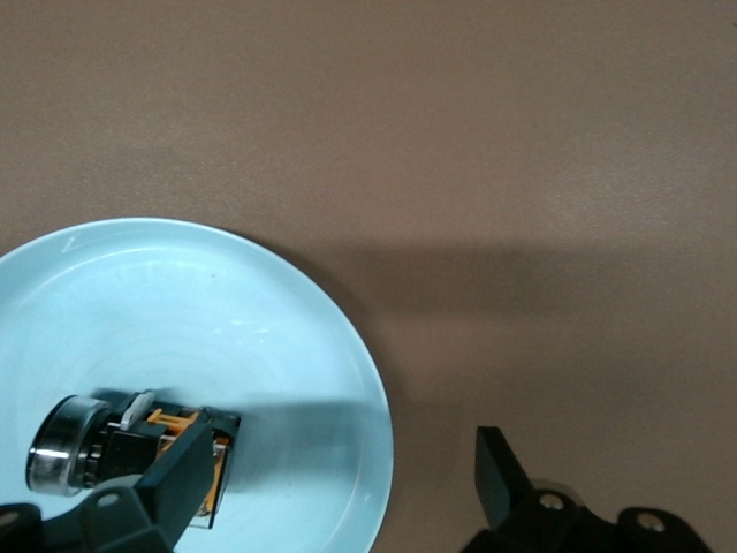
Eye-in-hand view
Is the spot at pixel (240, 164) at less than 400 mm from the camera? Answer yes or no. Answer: Yes
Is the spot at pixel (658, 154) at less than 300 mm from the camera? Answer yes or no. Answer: Yes
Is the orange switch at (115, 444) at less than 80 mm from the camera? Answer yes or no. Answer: No
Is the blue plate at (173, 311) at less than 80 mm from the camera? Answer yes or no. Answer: No
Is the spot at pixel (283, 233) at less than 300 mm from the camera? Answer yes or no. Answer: Yes
